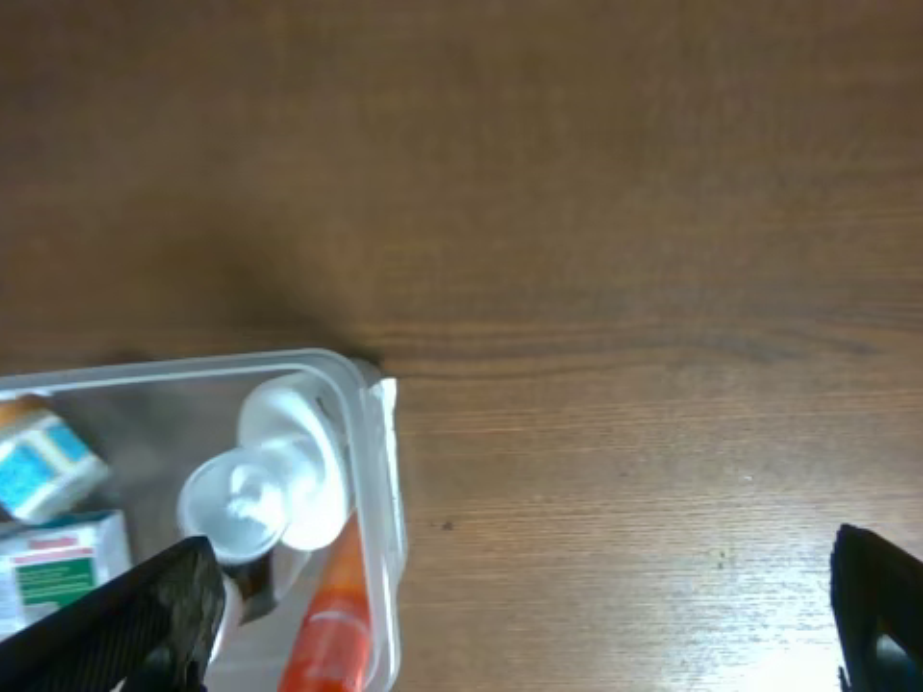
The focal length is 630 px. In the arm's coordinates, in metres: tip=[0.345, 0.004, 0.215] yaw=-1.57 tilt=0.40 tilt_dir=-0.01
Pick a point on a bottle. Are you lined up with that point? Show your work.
Bottle: at (343, 654)
Where the gripper would land: (503, 400)
Error right in the picture ≈ -0.055 m
Error up in the picture ≈ -0.077 m
Picture right, in the arm's axes = (cos(yaw), sin(yaw)) = (cos(-1.57), sin(-1.57)) = (0.001, -1.000)
Picture up, in the arm's axes = (-sin(yaw), cos(yaw)) = (1.000, 0.001)
Move = error right × picture right + error up × picture up = -0.055 × (0.001, -1.000) + (-0.077) × (1.000, 0.001) = (-0.077, 0.055) m
New position = tip + move = (0.345, 0.004) + (-0.077, 0.055) = (0.268, 0.059) m
Length of the move = √((-0.077)² + 0.055²) = 0.095 m
Lined up (within 0.02 m)? 0.095 ≥ 0.02, so no
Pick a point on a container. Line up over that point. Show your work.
Container: at (154, 412)
Where the gripper would land: (503, 400)
Error right in the picture ≈ -0.178 m
Error up in the picture ≈ -0.007 m
Picture right, in the arm's axes = (cos(yaw), sin(yaw)) = (cos(-1.57), sin(-1.57)) = (0.001, -1.000)
Picture up, in the arm's axes = (-sin(yaw), cos(yaw)) = (1.000, 0.001)
Move = error right × picture right + error up × picture up = -0.178 × (0.001, -1.000) + (-0.007) × (1.000, 0.001) = (-0.007, 0.178) m
New position = tip + move = (0.345, 0.004) + (-0.007, 0.178) = (0.338, 0.182) m
Length of the move = √((-0.007)² + 0.178²) = 0.178 m
Lined up already (within 0.02 m)? 0.178 ≥ 0.02, so no
